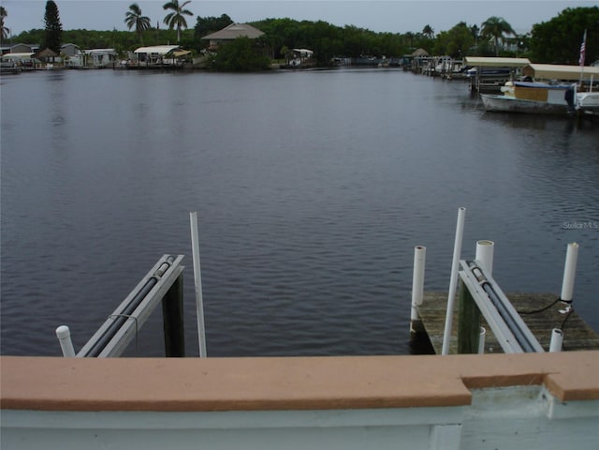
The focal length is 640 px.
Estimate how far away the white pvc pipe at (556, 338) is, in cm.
643.8
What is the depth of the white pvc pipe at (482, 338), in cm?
746.9
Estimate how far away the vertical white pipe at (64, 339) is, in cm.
551.2
